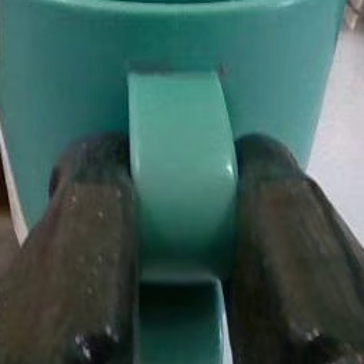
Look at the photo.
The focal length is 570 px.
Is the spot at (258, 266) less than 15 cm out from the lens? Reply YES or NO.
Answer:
YES.
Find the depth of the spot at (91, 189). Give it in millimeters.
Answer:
Approximately 72 mm.
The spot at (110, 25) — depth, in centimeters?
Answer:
Approximately 8.7 cm.
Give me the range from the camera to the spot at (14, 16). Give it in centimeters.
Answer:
That's 9.6 cm.
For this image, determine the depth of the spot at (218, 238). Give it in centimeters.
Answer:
7.7 cm.
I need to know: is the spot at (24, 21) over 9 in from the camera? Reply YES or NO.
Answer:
NO.
